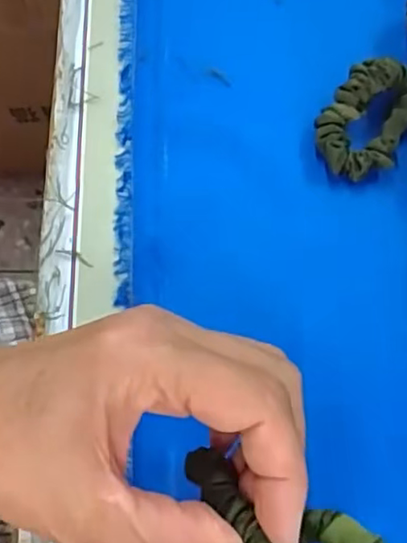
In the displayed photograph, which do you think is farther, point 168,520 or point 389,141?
point 389,141

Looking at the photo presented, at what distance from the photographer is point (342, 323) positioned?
32.5cm

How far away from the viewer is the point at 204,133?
342 mm

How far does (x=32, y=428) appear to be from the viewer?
7.08 inches

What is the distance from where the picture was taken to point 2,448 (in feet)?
0.594

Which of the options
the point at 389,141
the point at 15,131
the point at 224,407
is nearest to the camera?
the point at 224,407

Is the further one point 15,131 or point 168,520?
point 15,131

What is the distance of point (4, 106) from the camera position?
0.849m

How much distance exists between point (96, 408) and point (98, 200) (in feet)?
0.565

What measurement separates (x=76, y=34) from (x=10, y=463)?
25.6 centimetres

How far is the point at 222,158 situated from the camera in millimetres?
339

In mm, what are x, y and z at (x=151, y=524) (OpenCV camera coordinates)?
(-15, 75, 182)

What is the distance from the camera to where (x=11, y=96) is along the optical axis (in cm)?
82.6

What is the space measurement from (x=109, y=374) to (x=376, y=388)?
0.626 ft

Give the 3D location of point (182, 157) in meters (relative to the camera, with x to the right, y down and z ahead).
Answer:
(-0.012, -0.064, 0.340)

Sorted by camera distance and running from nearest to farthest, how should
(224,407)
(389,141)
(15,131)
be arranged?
(224,407)
(389,141)
(15,131)

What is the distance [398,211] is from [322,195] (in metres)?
0.041

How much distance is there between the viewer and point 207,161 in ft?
1.113

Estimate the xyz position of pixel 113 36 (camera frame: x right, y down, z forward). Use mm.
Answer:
(-53, -137, 353)

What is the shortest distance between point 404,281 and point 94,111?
0.194 metres

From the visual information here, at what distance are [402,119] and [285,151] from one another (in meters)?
0.063

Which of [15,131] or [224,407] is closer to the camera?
[224,407]

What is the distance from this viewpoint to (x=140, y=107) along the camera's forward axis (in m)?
0.344
